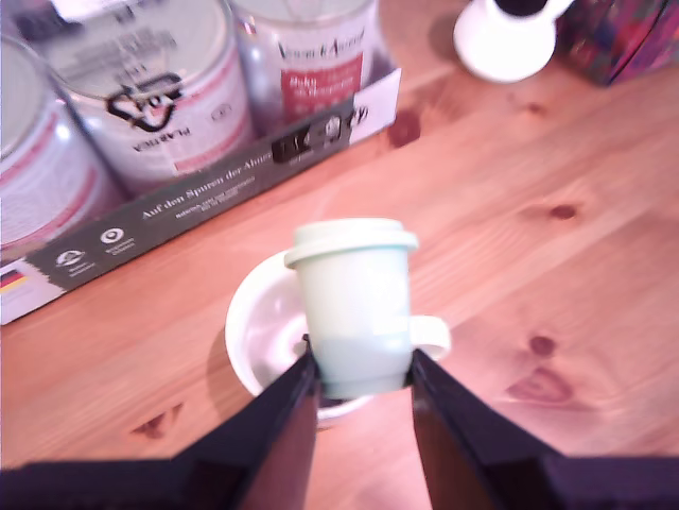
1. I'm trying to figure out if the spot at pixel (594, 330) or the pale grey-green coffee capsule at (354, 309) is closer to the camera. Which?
The pale grey-green coffee capsule at (354, 309).
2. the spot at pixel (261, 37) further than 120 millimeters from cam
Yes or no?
Yes.
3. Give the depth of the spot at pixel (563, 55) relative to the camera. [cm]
Approx. 42 centimeters.
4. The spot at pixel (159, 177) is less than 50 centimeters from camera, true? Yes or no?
Yes.
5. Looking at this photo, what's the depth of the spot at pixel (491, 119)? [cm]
Approx. 39 centimeters.
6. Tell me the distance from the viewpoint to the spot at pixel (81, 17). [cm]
Approx. 25 centimeters.
